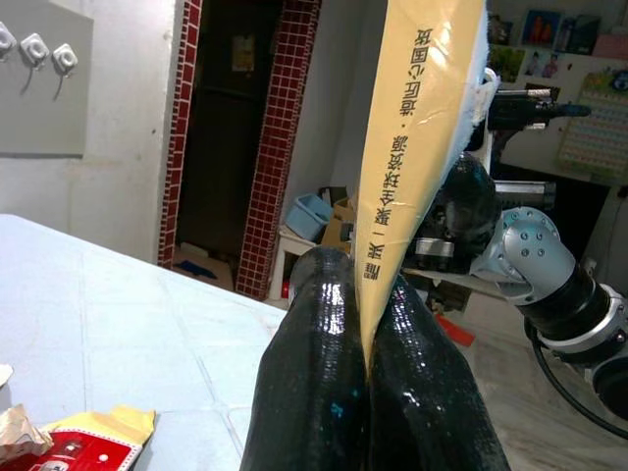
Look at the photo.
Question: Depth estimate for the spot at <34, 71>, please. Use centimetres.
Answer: Roughly 74.4 cm.

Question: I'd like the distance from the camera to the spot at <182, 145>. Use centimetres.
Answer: Around 112.4 cm.

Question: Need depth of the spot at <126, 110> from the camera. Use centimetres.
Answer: Its depth is about 94.5 cm.

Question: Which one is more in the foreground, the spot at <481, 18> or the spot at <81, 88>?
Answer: It looks like the spot at <481, 18> is nearer.

